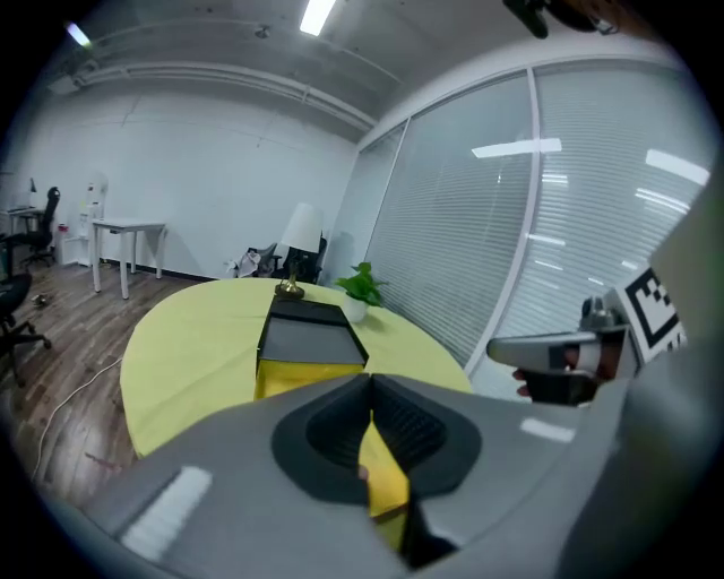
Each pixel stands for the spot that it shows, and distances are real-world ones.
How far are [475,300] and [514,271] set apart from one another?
0.188 meters

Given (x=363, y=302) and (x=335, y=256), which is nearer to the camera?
(x=363, y=302)

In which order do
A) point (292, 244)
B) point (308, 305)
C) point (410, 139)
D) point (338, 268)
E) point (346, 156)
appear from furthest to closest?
point (346, 156) → point (338, 268) → point (410, 139) → point (292, 244) → point (308, 305)

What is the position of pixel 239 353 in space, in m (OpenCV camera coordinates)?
(-0.262, 0.136, 0.298)

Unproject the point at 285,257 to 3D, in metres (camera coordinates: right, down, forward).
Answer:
(-1.148, -0.457, 2.333)

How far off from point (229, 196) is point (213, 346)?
8.186 ft

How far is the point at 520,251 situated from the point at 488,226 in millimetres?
184

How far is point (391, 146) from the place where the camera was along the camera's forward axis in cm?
138.0

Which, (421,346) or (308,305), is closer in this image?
(308,305)

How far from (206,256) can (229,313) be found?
2.377 meters

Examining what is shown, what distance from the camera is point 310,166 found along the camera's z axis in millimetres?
2086

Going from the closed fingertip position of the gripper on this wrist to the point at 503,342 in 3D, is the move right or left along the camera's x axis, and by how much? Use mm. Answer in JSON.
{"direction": "right", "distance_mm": 125}

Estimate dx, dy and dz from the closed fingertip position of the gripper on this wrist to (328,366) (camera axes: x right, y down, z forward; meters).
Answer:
(-0.074, 0.092, 0.186)

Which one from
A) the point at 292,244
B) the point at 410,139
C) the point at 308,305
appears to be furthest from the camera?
the point at 410,139

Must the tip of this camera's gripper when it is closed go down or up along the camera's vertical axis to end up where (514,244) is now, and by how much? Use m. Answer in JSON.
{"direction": "up", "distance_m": 0.219}

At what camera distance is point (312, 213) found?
1.976 ft

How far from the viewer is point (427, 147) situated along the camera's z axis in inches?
38.30

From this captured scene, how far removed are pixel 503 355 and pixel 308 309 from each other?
1.394ft

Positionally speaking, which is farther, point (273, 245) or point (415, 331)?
point (273, 245)

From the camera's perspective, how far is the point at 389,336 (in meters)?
0.624

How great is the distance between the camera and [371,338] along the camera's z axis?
0.565 meters

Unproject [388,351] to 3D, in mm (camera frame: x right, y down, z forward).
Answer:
(76, 198, 518)

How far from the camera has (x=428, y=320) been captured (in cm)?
82.0

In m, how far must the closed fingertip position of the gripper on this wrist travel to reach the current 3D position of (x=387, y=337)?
0.519

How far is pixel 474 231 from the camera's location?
66.6cm

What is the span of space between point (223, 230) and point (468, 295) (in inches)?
109.45

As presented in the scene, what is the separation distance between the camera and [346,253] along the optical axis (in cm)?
178.2
